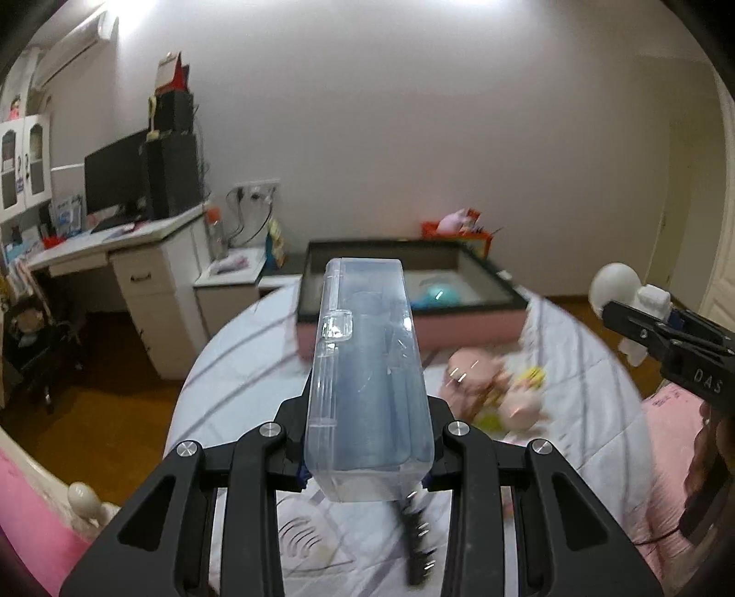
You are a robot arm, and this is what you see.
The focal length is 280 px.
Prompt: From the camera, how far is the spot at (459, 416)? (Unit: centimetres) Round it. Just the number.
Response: 23

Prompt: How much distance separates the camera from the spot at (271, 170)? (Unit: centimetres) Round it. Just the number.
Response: 123

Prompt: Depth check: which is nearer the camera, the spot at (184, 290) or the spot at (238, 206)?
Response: spot at (184, 290)

